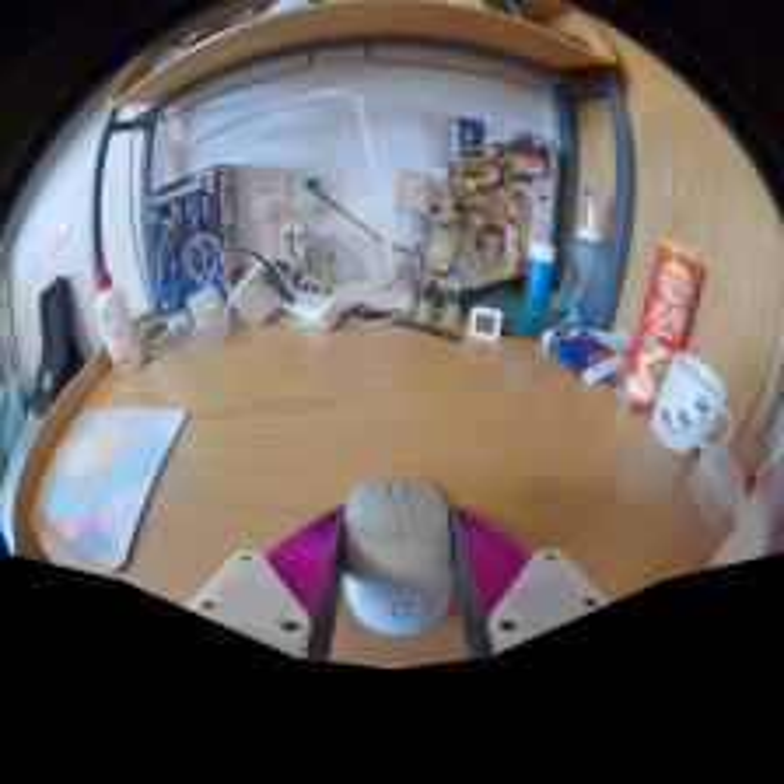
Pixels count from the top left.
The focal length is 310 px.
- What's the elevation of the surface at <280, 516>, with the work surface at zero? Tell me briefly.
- It's 0.000m up.
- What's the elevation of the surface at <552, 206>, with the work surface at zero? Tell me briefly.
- It's 0.210m up.
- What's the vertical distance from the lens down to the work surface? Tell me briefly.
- It's 0.190m up.
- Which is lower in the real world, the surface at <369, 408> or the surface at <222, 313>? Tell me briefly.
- The surface at <369, 408> is lower.
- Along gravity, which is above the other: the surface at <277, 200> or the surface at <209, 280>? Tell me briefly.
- It's the surface at <277, 200>.
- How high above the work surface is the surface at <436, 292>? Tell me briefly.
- Its height is 0.048m.
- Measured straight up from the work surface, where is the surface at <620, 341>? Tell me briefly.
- Its height is 0.029m.
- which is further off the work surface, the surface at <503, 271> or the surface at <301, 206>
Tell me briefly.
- The surface at <301, 206> is higher.
